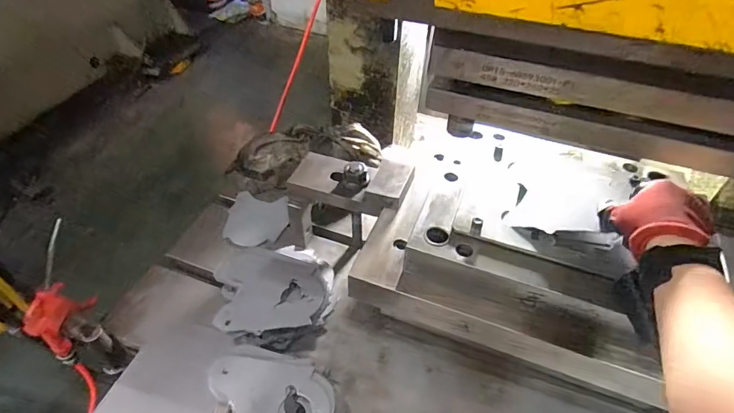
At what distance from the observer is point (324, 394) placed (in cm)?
49.7

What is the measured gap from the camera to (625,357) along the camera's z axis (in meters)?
0.438

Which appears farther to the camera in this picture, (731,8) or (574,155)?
(574,155)

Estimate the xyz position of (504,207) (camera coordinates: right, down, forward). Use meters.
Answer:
(0.173, 0.002, 0.537)

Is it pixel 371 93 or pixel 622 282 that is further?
pixel 371 93

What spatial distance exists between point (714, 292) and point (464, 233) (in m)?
0.243

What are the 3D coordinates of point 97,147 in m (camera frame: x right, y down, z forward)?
(-1.586, -0.346, 2.503)

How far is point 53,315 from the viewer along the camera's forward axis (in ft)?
1.891

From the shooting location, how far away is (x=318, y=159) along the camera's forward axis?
0.686 meters

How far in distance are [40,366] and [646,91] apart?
1837 mm

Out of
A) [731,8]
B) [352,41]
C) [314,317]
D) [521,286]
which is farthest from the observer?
[352,41]

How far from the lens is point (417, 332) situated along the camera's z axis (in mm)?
621

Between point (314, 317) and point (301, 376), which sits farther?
point (314, 317)

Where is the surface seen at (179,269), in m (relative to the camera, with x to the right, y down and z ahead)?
(-0.325, 0.109, 0.733)

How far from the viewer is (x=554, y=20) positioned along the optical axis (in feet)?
0.653

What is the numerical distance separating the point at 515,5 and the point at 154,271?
684 mm

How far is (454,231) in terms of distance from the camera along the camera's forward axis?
1.673 feet

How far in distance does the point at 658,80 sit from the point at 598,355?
0.303 metres

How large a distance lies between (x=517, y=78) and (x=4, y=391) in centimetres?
173.7

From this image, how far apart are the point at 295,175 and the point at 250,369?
292 mm

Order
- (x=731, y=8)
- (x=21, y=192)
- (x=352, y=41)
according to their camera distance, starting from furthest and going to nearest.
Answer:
(x=21, y=192) → (x=352, y=41) → (x=731, y=8)

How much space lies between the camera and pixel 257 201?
2.636 ft

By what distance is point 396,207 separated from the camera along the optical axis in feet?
1.980
